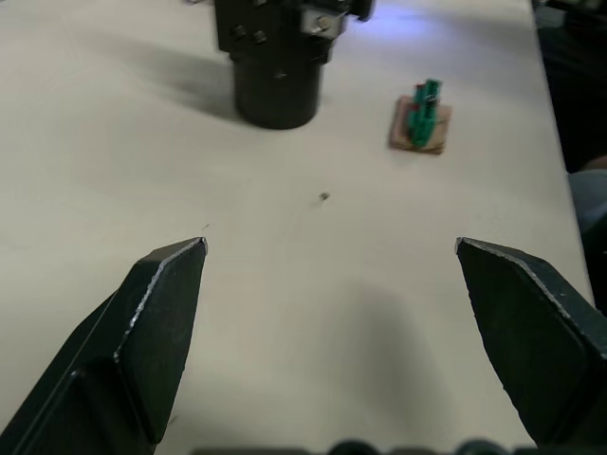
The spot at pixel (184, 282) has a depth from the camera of 83 millimetres.
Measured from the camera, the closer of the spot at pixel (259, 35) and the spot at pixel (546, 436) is the spot at pixel (546, 436).
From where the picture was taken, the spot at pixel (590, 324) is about 61 millimetres away.
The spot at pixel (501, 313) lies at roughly 80 millimetres from the camera.
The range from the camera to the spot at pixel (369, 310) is 133 millimetres.
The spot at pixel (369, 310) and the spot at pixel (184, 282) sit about 74 millimetres from each other.
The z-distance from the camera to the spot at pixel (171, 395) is 75 millimetres.
